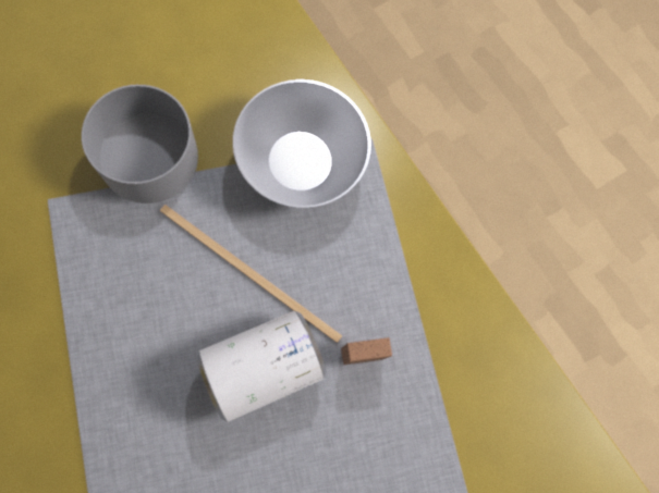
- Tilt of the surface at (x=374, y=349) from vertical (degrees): 90
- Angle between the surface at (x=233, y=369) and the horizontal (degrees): 7
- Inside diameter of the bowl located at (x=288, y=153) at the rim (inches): 5.6
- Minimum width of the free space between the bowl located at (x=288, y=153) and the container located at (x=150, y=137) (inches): 1.7
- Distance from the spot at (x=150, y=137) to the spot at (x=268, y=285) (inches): 8.5
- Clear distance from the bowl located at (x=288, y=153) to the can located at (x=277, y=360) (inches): 4.2
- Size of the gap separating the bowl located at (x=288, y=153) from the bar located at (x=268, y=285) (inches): 3.0
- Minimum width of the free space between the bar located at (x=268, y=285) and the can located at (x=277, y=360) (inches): 0.5
